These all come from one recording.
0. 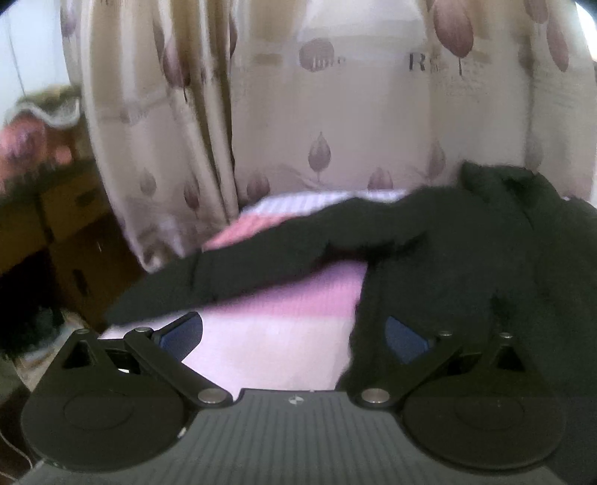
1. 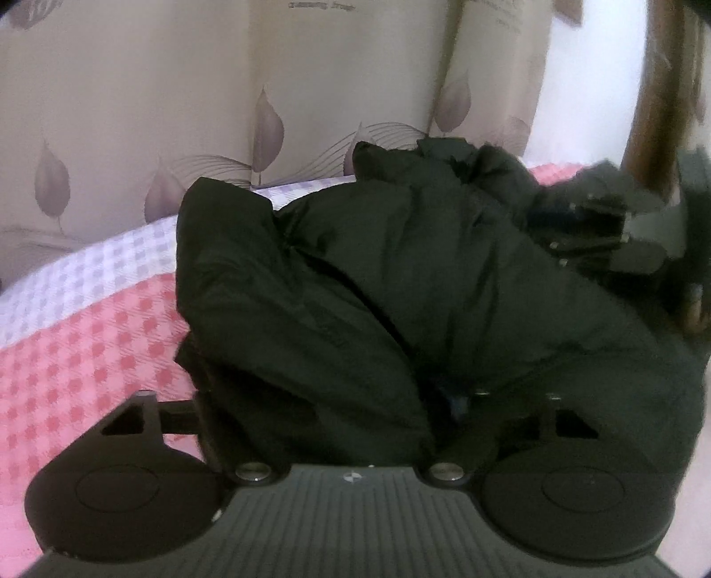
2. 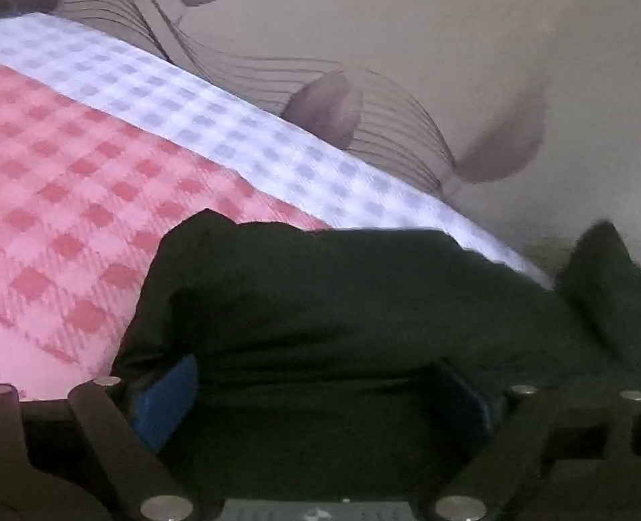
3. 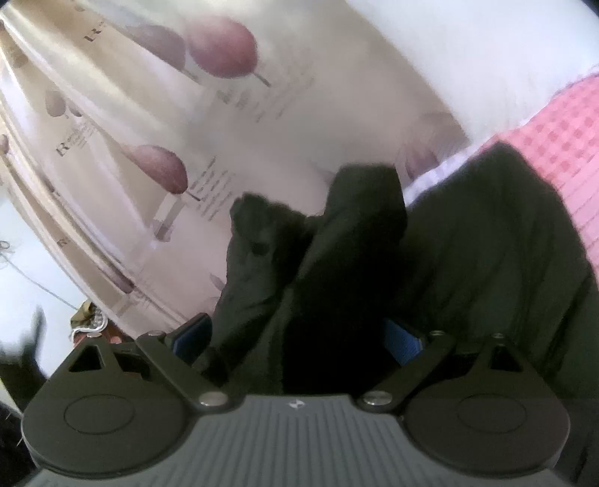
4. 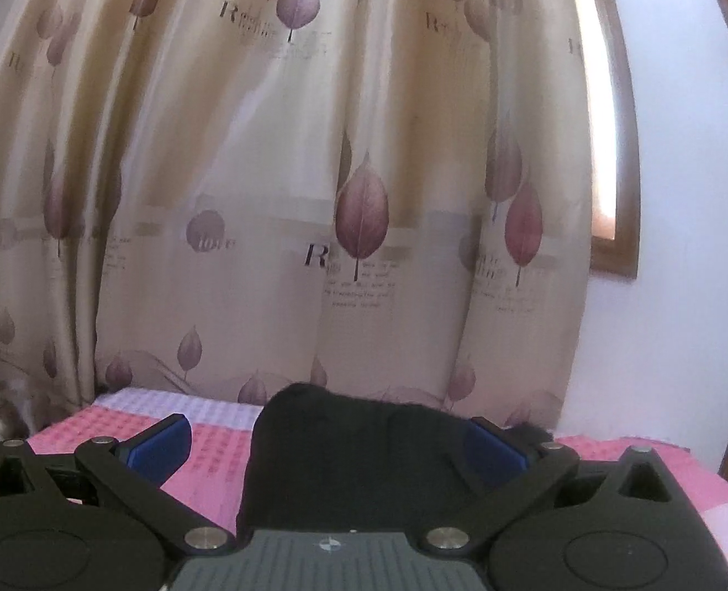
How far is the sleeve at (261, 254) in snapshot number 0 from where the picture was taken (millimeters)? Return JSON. {"result_mm": 317}
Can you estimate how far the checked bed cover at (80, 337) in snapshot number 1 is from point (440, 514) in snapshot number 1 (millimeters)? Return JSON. {"result_mm": 276}
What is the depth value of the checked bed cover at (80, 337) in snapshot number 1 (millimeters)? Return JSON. {"result_mm": 198}
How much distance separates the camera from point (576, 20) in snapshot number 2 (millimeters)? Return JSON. {"result_mm": 255}
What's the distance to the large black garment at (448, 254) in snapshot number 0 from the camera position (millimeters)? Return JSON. {"result_mm": 258}
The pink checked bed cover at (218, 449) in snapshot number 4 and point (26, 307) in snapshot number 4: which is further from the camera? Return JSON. {"result": "point (26, 307) in snapshot number 4"}
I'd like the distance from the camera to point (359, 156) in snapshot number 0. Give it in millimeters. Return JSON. {"result_mm": 581}
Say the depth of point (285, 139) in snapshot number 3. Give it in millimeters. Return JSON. {"result_mm": 419}
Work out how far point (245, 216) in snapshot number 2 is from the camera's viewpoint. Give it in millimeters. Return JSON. {"result_mm": 254}
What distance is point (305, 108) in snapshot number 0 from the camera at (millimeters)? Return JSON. {"result_mm": 555}
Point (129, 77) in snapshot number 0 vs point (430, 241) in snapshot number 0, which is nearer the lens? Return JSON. {"result": "point (430, 241) in snapshot number 0"}
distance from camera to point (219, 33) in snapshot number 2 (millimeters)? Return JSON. {"result_mm": 363}
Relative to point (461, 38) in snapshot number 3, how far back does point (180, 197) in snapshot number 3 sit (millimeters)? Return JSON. {"result_mm": 255}
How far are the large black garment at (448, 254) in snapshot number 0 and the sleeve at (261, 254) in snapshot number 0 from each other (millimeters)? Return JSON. {"result_mm": 206}
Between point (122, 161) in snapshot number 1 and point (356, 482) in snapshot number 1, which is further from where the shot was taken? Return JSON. {"result": "point (122, 161) in snapshot number 1"}
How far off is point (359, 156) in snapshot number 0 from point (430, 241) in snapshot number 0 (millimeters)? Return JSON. {"result_mm": 355}
